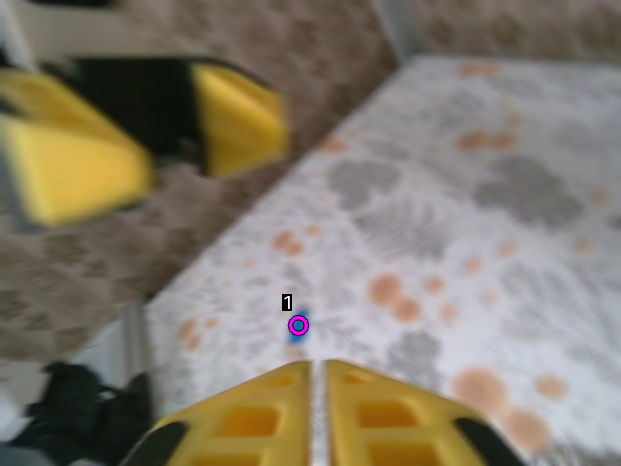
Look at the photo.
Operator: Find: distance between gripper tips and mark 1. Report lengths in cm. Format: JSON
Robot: {"result_cm": 37.7}
